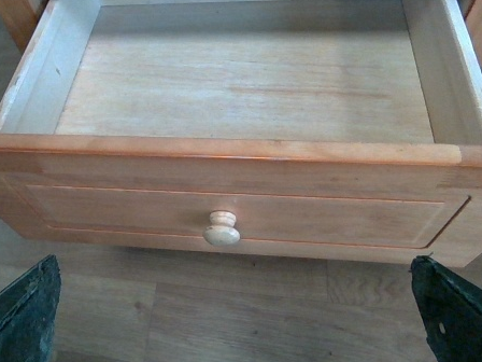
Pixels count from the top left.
Query: What advance is still needed to bring the fingertips level with the drawer @ (x=214, y=152)? In mm, please. Number only.
Result: 134
